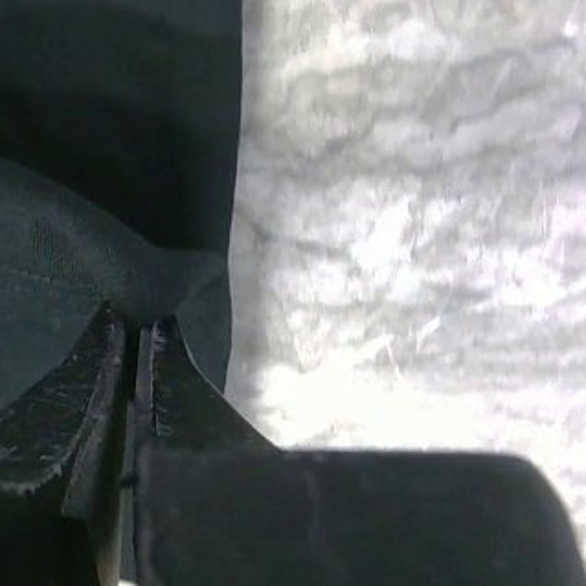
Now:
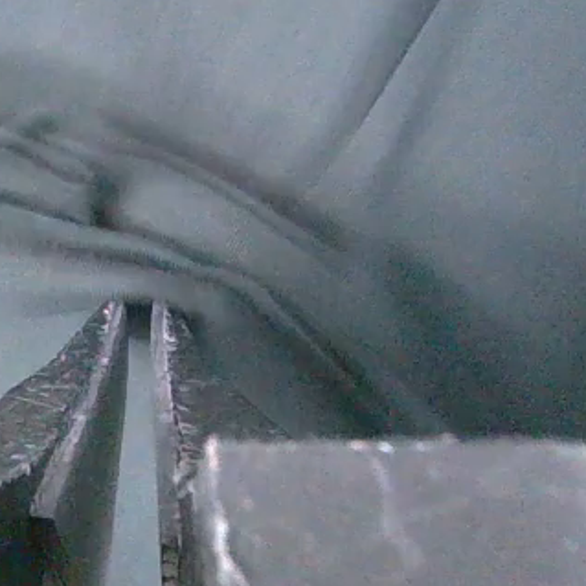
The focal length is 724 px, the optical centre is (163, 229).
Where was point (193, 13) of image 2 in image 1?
out of view
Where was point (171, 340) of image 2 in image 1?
moved
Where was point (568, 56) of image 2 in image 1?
out of view
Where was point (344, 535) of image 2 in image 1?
on the gripper
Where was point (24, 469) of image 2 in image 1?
on the gripper
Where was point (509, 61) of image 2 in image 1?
out of view
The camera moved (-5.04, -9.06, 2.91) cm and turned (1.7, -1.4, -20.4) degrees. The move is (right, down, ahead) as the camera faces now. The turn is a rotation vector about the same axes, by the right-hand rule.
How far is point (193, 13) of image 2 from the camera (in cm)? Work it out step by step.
In image 1: out of view, so can't triangulate
Depth: about 15.3 cm
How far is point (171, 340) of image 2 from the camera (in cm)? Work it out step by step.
In image 1: it moved, so can't triangulate
Depth: about 12.6 cm
